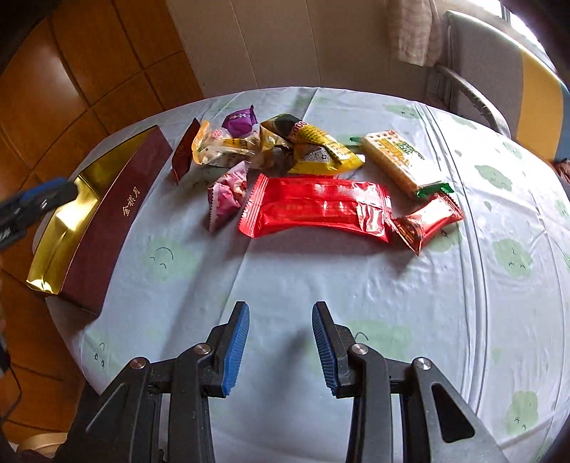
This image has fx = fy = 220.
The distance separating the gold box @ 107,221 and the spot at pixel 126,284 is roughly 2.8 in.
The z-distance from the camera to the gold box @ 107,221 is 7.0 in.
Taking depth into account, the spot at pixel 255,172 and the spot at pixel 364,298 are 6.2 in apart.
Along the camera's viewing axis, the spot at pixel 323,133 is 6.8 in out.
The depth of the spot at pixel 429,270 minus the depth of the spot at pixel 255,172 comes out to -3.2 in.
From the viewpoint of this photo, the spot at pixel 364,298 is 5.3 in away.
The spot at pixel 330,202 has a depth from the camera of 6.2 in.
